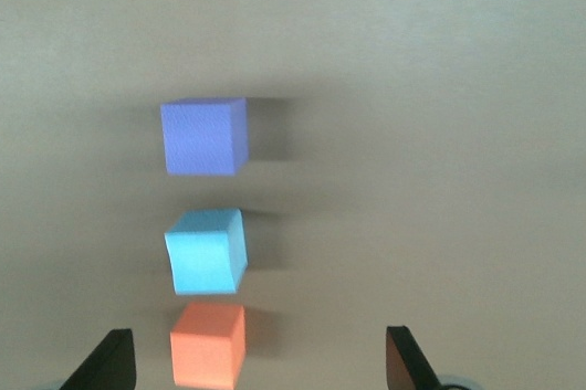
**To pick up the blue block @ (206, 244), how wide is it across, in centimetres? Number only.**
7.7

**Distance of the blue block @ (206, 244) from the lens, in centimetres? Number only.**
38.9

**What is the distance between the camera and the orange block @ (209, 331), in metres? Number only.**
0.431

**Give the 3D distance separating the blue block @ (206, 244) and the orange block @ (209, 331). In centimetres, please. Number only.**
10.4

